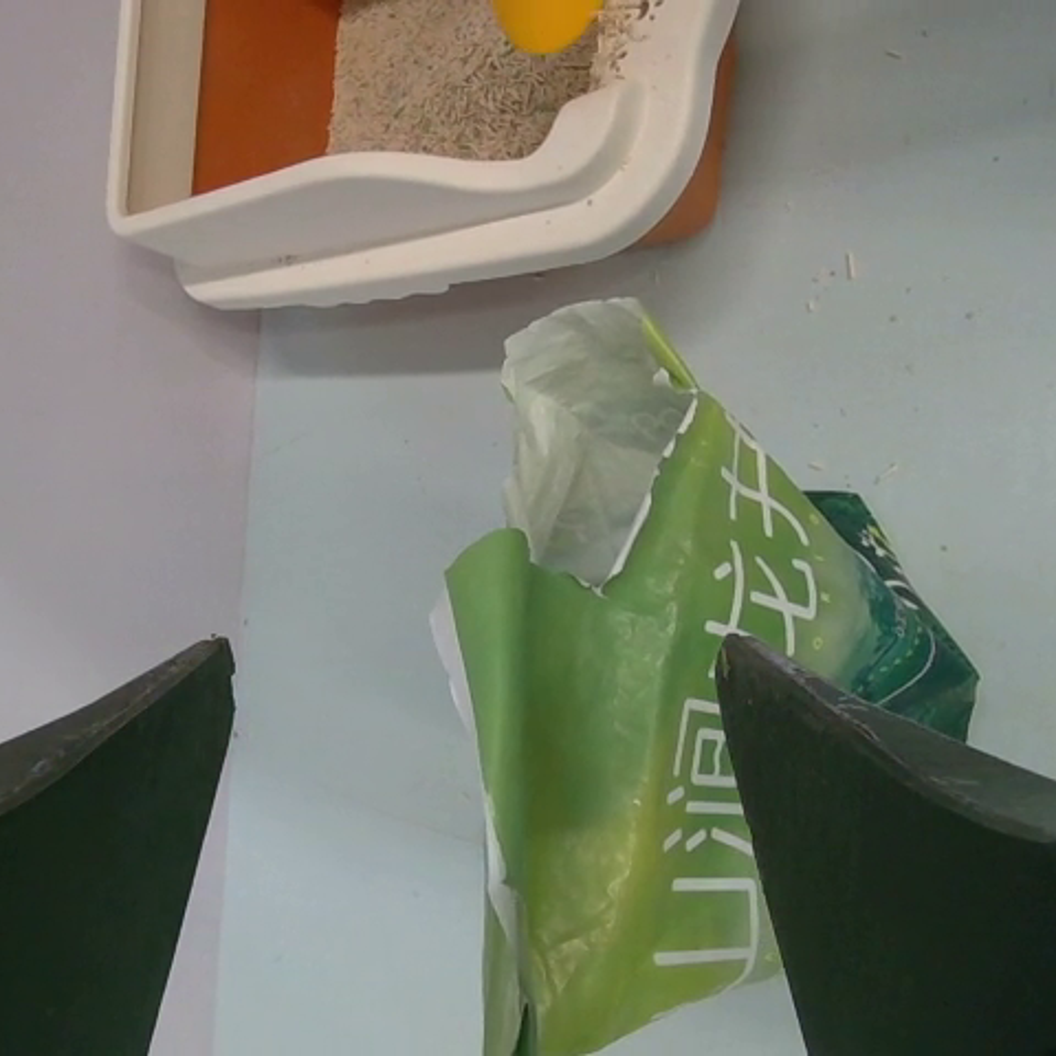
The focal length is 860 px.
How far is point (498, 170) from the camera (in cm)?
37.6
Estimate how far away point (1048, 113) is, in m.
0.354
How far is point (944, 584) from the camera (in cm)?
37.6
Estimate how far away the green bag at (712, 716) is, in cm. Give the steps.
Actual span ≈ 18.7 cm
Endpoints: (668, 343), (744, 981)
Apparent span = √((744 − 668)² + (981 − 343)²) = 643 px
Distance = focal length × actual span ÷ apparent span = 860 × 18.7 ÷ 643 = 25.0 cm
